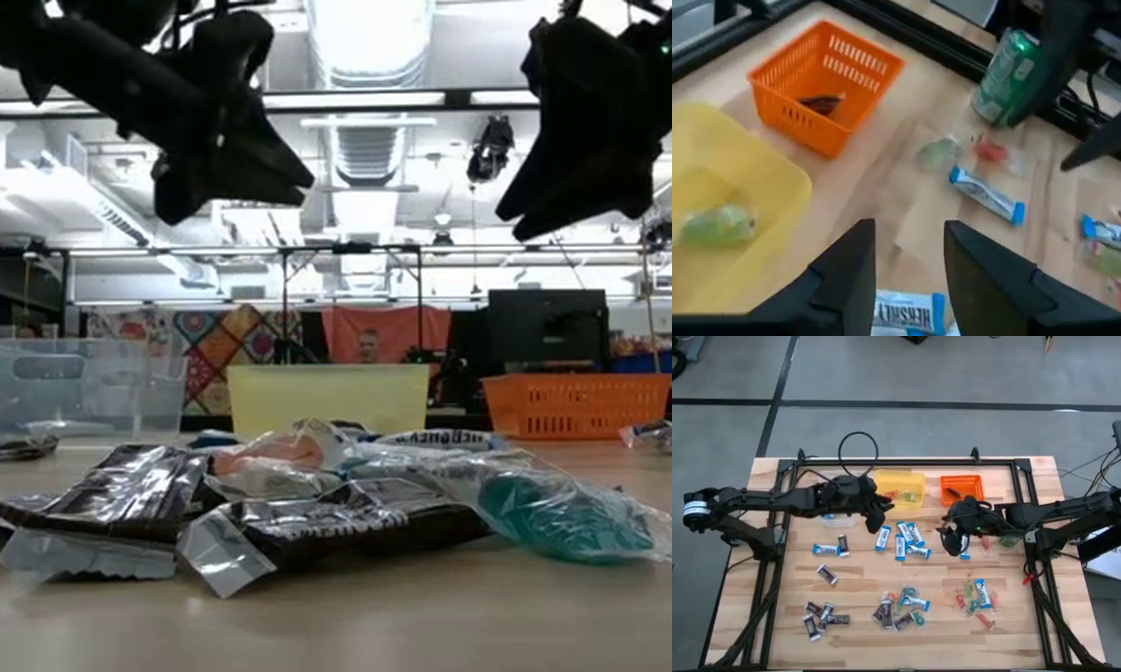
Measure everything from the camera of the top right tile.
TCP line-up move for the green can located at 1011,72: Right: 14.6 centimetres / up: 1.2 centimetres.
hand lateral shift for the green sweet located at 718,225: Left: 13.0 centimetres.
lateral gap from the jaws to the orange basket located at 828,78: Left: 7.1 centimetres.
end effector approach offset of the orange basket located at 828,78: 37.6 centimetres.
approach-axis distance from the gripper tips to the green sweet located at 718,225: 15.6 centimetres.
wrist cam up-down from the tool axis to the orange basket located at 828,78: Up: 0.3 centimetres.
